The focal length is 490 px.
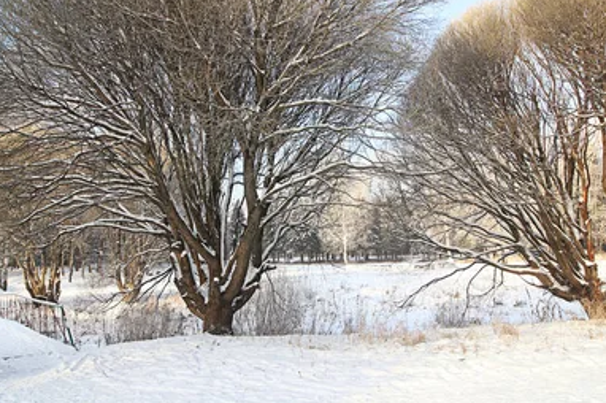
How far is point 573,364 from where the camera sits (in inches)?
258

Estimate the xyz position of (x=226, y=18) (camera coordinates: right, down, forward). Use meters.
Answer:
(-1.24, -2.96, 7.88)

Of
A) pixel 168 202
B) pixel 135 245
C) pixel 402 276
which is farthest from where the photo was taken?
pixel 402 276

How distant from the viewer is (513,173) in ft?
36.7

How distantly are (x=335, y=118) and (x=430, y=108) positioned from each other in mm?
2763

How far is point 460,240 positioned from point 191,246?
7.75 metres

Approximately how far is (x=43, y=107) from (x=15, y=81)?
583mm

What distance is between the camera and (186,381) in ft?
21.4

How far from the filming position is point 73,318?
17.4 m

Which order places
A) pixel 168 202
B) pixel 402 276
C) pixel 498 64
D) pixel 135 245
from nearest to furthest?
1. pixel 168 202
2. pixel 498 64
3. pixel 135 245
4. pixel 402 276

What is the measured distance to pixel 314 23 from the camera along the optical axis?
27.9 feet

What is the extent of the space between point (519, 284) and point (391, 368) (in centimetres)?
2112

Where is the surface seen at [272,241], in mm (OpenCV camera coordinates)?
(-681, 893, 10773)

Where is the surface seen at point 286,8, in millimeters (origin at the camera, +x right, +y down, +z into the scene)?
(-281, -3274, 8293)

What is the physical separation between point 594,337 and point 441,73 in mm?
6829

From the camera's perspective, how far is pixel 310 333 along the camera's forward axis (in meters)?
11.5

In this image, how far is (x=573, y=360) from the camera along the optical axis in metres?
6.73

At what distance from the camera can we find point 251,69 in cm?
906

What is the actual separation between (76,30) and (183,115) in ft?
7.06

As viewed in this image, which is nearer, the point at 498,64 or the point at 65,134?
the point at 65,134

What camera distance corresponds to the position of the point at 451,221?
12602mm

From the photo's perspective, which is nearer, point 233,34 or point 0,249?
point 233,34
